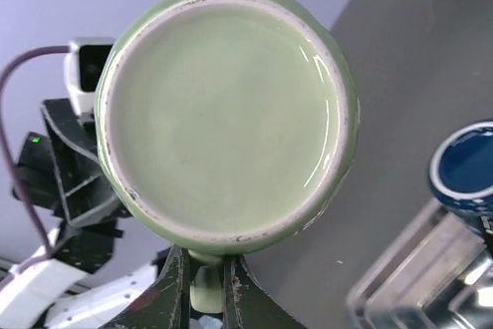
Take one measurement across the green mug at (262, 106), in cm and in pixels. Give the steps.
True size ≈ 7.3 cm
Opposite edges: (101, 164), (350, 76)
Size in pixels = √((350 − 101)² + (164 − 76)²) = 264 px
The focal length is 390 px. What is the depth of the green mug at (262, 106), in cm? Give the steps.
Distance from the camera = focal length × true size / size in pixels = 390 × 7.3 / 264 = 10.8 cm
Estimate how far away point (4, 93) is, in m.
0.667
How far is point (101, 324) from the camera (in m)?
0.544
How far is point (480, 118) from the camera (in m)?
0.417
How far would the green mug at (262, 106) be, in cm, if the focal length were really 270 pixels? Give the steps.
Distance from the camera = focal length × true size / size in pixels = 270 × 7.3 / 264 = 7.5 cm
